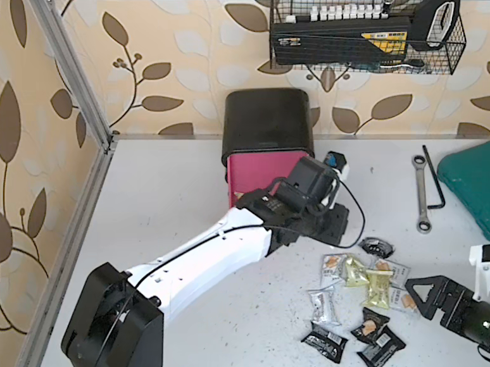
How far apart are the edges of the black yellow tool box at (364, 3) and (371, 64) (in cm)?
10.8
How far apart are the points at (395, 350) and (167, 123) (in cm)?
79.8
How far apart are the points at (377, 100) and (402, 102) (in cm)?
6.6
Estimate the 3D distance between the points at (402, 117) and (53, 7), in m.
0.842
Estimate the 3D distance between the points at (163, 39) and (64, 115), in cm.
30.7
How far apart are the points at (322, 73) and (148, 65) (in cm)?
41.1
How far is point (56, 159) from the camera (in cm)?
105.9
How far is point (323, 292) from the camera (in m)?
0.936
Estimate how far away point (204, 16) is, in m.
0.999
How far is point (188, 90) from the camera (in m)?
1.146
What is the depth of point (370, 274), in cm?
95.1
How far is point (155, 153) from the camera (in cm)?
124.9
